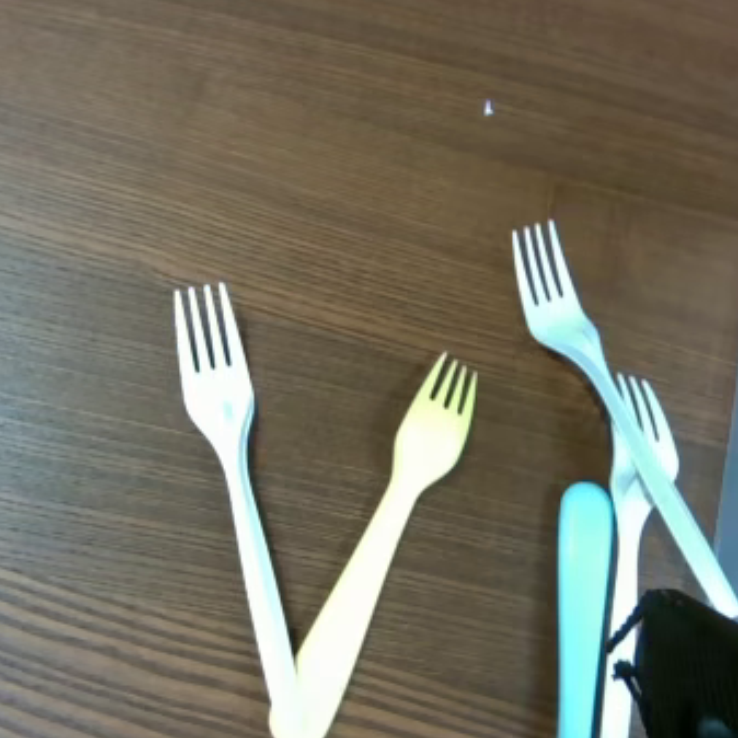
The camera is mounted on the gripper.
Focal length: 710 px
**Question:** As a shutter curtain closes across the frame starting from the right, which is hidden last, the yellow fork near x=401, y=491 or the white fork near x=226, y=439?
**Answer:** the white fork

**Question:** Which way would a fan aimed from the white fork near x=226, y=439 at the yellow fork near x=401, y=491 push the air, left or right as seen by the camera?
**Answer:** right

